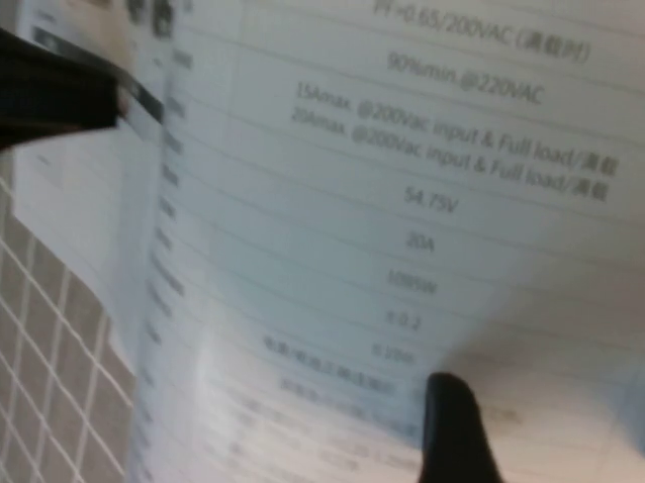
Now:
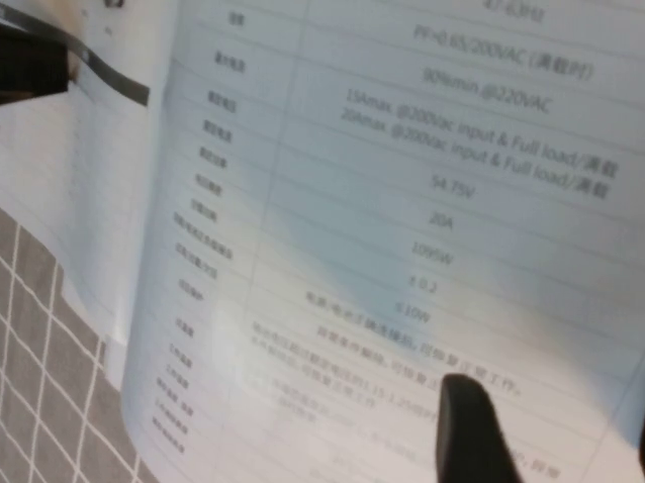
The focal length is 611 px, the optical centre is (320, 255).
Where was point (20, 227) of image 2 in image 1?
[69, 271]
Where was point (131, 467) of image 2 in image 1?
out of view
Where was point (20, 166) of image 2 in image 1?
[69, 206]
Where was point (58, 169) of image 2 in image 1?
[106, 209]
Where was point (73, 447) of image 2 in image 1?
out of view
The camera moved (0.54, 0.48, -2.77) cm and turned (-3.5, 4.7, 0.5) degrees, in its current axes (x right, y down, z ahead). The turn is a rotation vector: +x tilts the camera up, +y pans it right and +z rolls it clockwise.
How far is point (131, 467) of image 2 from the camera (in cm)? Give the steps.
Same point in image 1: out of view, so can't triangulate
Depth by eye ≈ 31.7 cm
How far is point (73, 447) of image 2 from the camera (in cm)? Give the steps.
Same point in image 1: out of view, so can't triangulate
Depth by eye ≈ 35.6 cm
